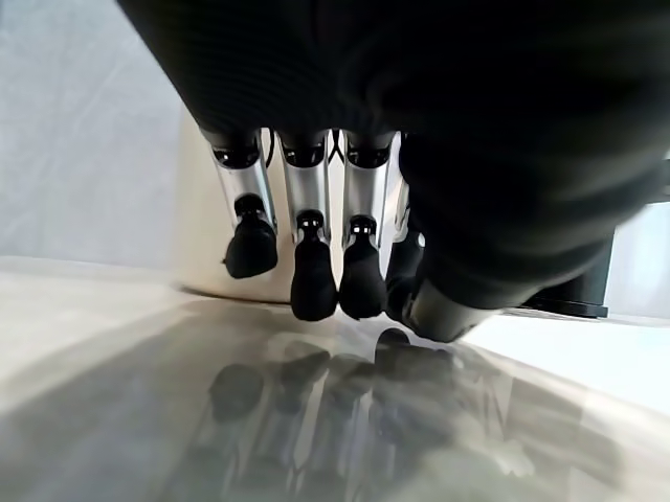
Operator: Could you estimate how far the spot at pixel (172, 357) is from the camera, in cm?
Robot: Maybe 12.2 cm.
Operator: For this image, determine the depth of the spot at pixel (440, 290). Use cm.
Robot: I'd estimate 6.8 cm.
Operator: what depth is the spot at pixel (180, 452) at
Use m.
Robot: About 0.076 m.
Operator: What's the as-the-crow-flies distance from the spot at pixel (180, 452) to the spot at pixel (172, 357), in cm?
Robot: They're about 5.4 cm apart.
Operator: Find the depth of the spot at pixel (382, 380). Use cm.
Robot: Roughly 8.6 cm.
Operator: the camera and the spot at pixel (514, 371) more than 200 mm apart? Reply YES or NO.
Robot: NO.
